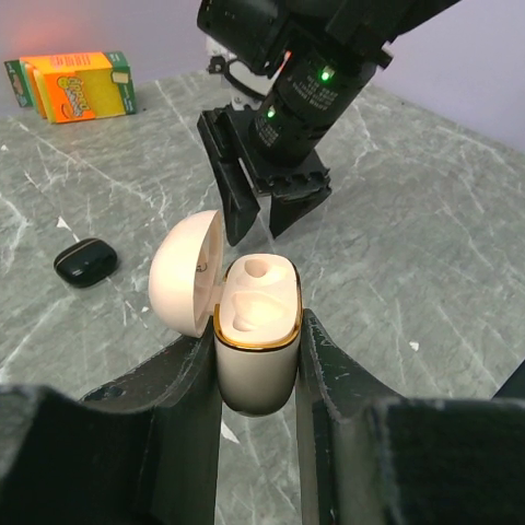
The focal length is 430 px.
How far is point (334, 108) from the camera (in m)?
0.310
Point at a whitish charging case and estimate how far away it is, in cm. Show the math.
Location: (253, 303)
Edge pixels: (175, 227), (295, 379)
Span in the image = sqrt((295 - 175)**2 + (379 - 227)**2) = 194 px
Real span ~ 5.2 cm
Depth = focal length * real span / span in the image = 430 * 5.2 / 194 = 11.5 cm
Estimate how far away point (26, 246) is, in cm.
43.5
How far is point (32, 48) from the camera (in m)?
0.605
